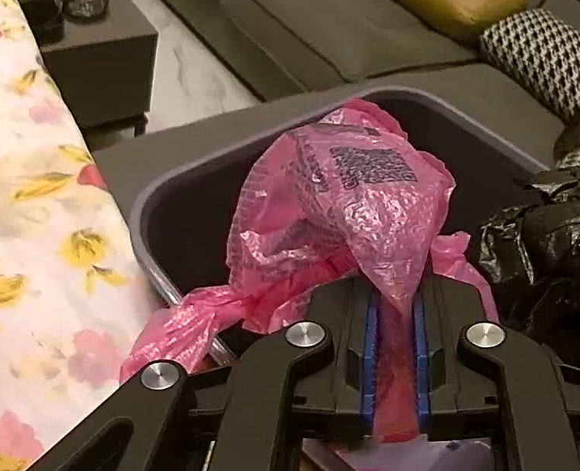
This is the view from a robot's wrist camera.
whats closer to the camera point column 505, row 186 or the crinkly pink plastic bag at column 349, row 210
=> That's the crinkly pink plastic bag at column 349, row 210.
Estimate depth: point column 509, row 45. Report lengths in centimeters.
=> Around 115.0 cm.
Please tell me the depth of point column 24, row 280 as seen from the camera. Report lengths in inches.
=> Roughly 8.5 in.
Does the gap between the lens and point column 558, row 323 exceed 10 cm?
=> yes
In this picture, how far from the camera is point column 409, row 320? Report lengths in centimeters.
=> Close to 9.5 cm.
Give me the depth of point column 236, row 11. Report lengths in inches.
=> Close to 50.2 in.
